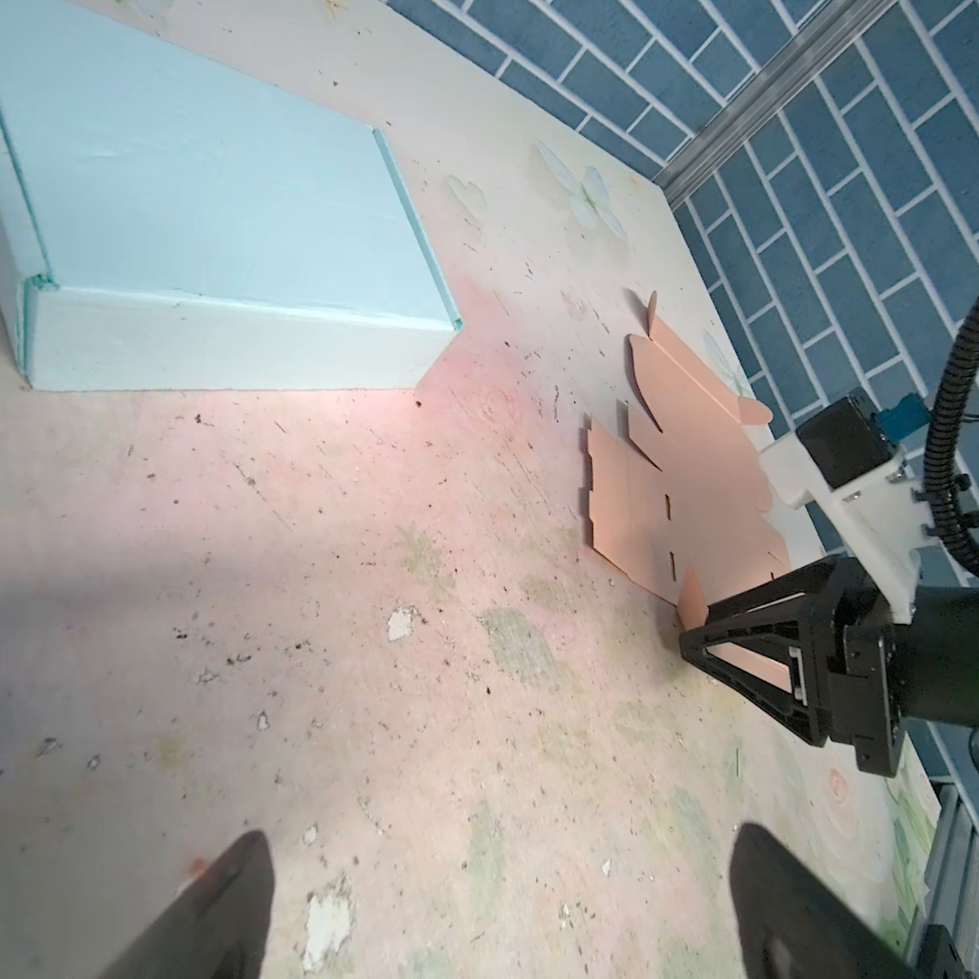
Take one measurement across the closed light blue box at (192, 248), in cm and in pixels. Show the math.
True span ≈ 11.4 cm
Edge pixels: (191, 52), (193, 389)
Span in pixels = √((193 − 191)² + (389 − 52)²) = 337 px
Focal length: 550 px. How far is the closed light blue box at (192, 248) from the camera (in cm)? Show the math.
Distance = focal length × true span / span in pixels = 550 × 11.4 / 337 = 18.6 cm
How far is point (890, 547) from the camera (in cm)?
23.9
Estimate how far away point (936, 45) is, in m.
0.541
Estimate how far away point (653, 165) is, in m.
0.699
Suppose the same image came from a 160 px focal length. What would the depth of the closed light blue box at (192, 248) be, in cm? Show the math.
Distance = focal length × true span / span in pixels = 160 × 11.4 / 337 = 5.4 cm
